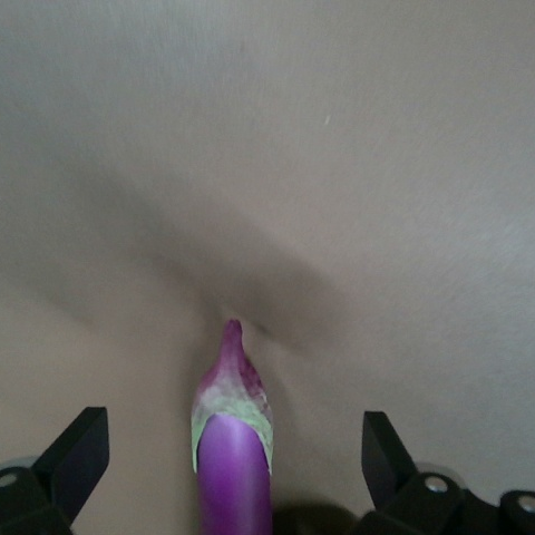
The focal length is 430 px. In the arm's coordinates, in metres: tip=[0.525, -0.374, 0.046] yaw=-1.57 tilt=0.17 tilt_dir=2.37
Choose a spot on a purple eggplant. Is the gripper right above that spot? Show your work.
Purple eggplant: at (233, 457)
Where the gripper would land: (244, 409)
Offset right in the picture ≈ -0.005 m
Offset up in the picture ≈ -0.020 m
Picture right, in the arm's axes = (cos(yaw), sin(yaw)) = (cos(-1.57), sin(-1.57)) = (0.001, -1.000)
Picture up, in the arm's axes = (-sin(yaw), cos(yaw)) = (1.000, 0.001)
Move = offset right × picture right + offset up × picture up = -0.005 × (0.001, -1.000) + (-0.020) × (1.000, 0.001) = (-0.020, 0.005) m
Target = tip + move = (0.525, -0.374) + (-0.020, 0.005) = (0.505, -0.369) m
Length of the move = √((-0.020)² + 0.005²) = 0.021 m
Lined up (within 0.02 m)? 0.021 ≥ 0.02, so no
